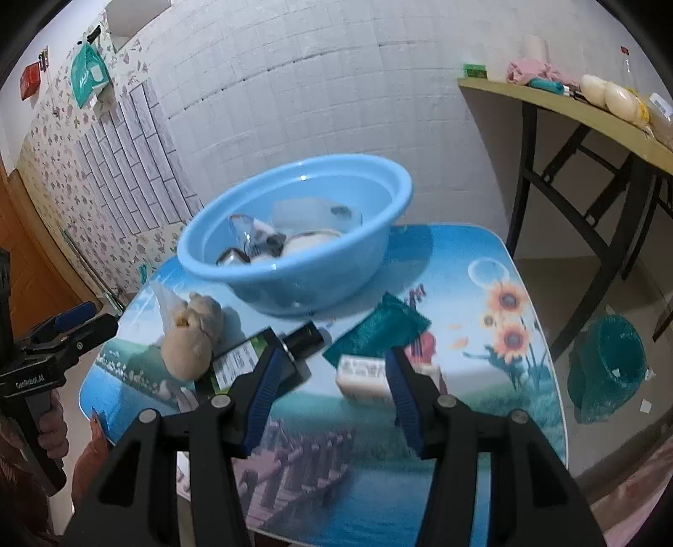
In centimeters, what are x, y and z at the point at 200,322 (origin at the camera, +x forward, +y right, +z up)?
(20.4, -11.7, -3.4)

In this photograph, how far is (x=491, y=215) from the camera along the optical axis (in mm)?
734

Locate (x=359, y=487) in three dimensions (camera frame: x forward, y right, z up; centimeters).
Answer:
(13.1, 1.7, -13.5)

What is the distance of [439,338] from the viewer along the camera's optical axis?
8.08 inches

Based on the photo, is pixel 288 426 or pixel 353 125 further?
pixel 353 125

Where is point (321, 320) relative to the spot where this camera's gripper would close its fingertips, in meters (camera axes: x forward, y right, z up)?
(0.119, -0.012, 0.001)

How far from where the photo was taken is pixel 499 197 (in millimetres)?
684

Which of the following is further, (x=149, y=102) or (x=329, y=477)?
(x=149, y=102)

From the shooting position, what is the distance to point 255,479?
0.144 meters

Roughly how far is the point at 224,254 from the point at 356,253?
0.135 metres

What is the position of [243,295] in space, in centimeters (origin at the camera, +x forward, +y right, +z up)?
(23.6, -8.6, -1.1)

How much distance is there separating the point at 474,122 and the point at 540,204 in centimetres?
39.1

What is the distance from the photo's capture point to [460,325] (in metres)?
0.208

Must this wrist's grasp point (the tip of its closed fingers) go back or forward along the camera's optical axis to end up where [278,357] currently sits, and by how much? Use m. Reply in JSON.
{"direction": "back", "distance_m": 0.018}

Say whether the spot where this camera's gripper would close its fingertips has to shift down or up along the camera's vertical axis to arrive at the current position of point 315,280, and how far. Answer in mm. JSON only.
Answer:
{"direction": "up", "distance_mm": 40}

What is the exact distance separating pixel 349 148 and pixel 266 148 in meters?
0.247

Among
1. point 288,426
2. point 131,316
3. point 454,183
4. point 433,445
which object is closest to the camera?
point 433,445

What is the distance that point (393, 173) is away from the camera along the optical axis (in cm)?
24.9

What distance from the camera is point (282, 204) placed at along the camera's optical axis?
0.871 ft

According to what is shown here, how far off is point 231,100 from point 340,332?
28.71 inches

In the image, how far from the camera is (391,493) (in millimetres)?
124

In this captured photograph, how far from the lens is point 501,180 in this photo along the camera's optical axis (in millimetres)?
640

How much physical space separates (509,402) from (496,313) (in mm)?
89

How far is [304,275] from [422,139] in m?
0.633

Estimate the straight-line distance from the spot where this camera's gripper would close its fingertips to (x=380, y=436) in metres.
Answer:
0.082

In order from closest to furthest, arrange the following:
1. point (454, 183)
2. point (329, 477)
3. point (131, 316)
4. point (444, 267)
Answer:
point (329, 477) < point (444, 267) < point (131, 316) < point (454, 183)

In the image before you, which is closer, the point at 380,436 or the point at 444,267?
the point at 380,436
